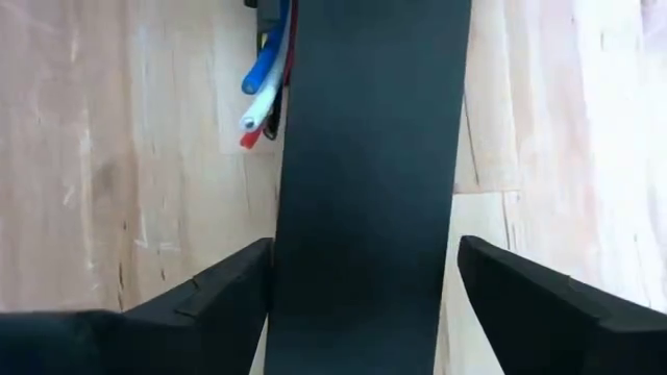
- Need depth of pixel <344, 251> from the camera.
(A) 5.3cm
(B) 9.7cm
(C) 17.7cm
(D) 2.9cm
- (B) 9.7cm
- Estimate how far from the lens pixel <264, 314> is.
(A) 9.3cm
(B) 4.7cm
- (A) 9.3cm
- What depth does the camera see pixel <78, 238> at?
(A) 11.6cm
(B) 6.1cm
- (A) 11.6cm
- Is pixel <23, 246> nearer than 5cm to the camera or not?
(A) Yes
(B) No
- (B) No
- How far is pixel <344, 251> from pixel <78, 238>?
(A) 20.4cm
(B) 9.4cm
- (B) 9.4cm
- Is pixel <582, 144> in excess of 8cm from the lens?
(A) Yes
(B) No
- (A) Yes
